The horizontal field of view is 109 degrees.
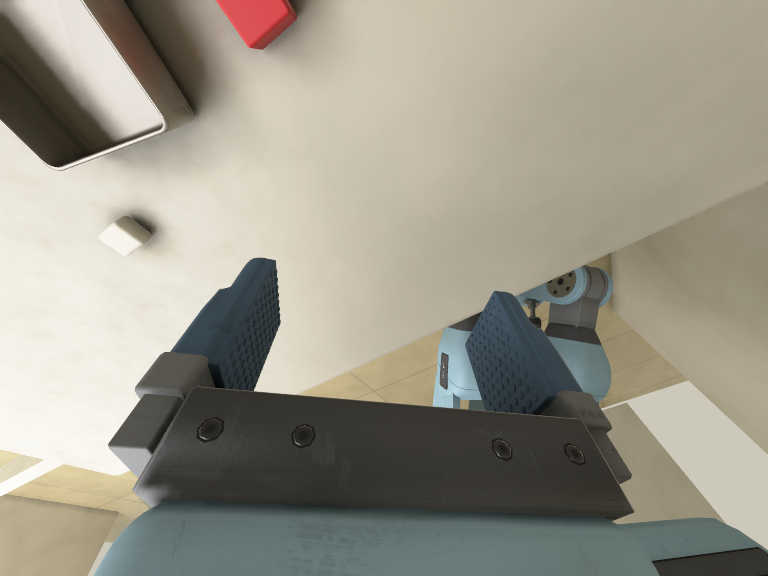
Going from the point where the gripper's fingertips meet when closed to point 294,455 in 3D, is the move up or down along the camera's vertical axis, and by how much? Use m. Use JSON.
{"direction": "down", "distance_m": 0.023}

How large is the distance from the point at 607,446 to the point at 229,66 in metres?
0.305

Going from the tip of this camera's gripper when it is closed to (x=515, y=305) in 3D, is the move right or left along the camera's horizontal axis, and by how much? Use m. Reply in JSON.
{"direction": "right", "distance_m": 0.056}

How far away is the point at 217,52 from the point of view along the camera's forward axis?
0.669ft

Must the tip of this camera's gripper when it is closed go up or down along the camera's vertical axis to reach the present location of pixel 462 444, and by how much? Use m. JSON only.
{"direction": "down", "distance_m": 0.025}

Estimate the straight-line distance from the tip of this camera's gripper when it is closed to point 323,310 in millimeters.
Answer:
257

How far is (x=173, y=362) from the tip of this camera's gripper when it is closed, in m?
0.081

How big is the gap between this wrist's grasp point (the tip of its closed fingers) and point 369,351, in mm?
322

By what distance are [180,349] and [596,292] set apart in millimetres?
931

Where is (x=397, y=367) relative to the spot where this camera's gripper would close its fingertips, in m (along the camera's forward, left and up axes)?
(1.650, -0.087, -0.501)

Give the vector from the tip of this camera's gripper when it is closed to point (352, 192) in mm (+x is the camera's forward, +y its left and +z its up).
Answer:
(147, 31, 105)

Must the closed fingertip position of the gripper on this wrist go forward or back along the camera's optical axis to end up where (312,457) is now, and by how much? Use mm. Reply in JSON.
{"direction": "back", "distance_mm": 77}

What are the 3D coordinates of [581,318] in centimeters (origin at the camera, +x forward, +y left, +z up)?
(75.3, -53.6, -8.3)

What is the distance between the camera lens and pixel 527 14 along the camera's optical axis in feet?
0.682

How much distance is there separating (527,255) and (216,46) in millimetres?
364

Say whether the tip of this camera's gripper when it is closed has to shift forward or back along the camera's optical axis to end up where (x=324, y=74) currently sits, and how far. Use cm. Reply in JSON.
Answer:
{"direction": "forward", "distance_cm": 8.7}

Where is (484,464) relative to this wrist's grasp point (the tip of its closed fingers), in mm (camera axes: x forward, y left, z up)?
(-73, -22, -28)

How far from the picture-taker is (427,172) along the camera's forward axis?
0.274 metres

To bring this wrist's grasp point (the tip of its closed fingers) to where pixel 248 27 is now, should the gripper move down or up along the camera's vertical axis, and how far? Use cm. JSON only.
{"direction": "up", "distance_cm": 17.1}

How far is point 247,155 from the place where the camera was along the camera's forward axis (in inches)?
9.77
